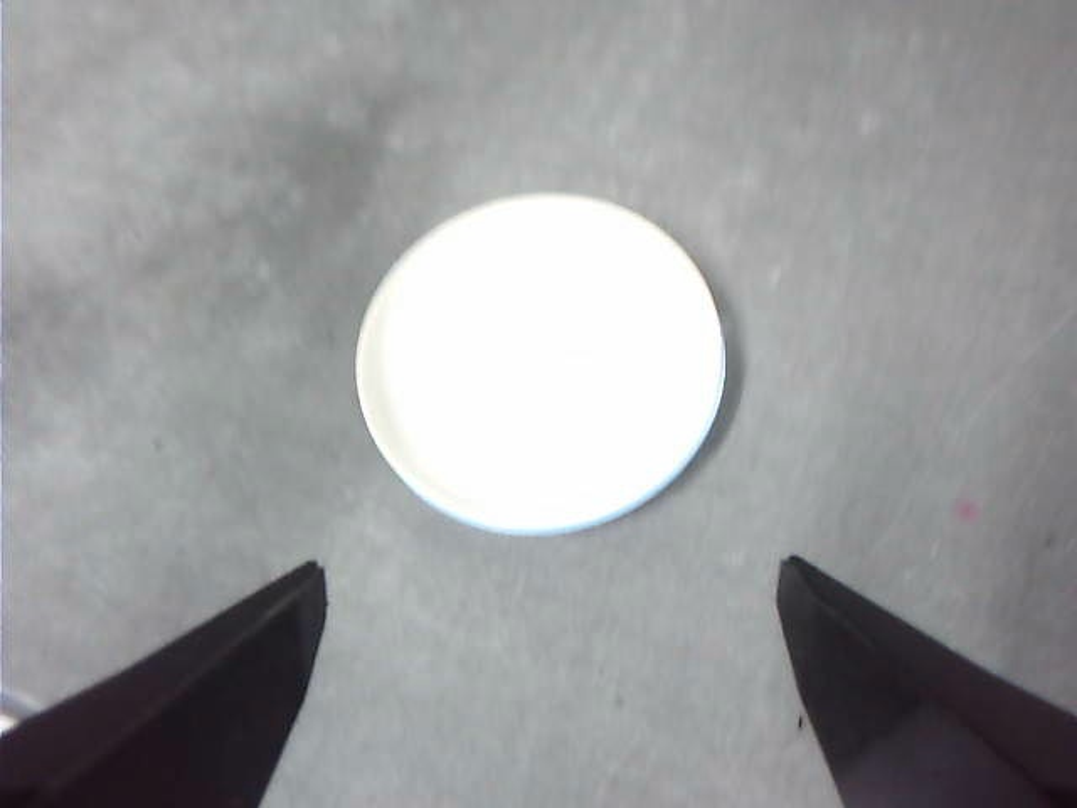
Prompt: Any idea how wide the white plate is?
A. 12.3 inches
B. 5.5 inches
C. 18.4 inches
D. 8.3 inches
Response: D

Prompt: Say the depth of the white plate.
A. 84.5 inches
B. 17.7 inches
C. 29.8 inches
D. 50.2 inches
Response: B

